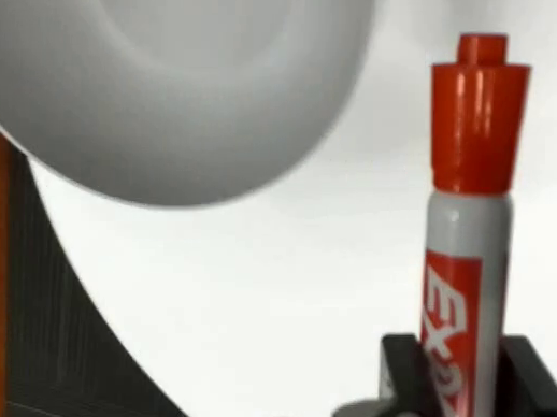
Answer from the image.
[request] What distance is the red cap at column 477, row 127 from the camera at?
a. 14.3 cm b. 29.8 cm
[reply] a
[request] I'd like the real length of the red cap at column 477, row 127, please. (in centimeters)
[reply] 2.9 cm
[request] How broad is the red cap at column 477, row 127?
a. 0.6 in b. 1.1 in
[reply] a
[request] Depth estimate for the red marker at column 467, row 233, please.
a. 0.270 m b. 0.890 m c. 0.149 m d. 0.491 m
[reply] c
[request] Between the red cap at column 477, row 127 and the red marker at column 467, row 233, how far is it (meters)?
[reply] 0.020 m
